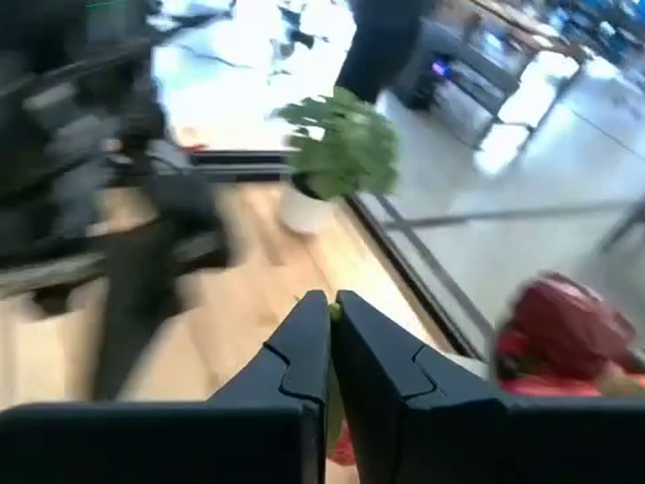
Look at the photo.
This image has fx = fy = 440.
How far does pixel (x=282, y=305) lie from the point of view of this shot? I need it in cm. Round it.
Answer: About 60 centimeters.
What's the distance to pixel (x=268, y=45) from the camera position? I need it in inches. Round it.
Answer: Pixel (x=268, y=45) sits about 133 inches away.
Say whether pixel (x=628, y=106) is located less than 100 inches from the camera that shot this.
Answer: No.
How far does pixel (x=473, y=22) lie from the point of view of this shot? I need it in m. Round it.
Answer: Maybe 3.57 meters.
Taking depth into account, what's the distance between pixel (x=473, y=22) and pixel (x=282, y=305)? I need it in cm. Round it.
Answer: The distance is about 372 centimeters.
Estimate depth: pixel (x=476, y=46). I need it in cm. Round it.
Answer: 346 centimeters.
